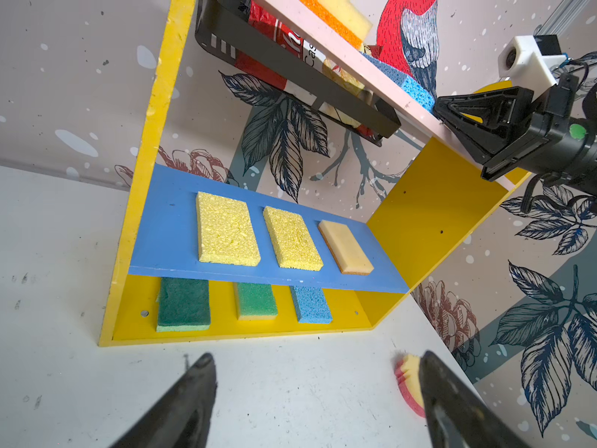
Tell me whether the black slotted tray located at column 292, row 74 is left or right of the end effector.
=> Left.
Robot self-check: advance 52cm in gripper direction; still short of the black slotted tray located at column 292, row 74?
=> No.
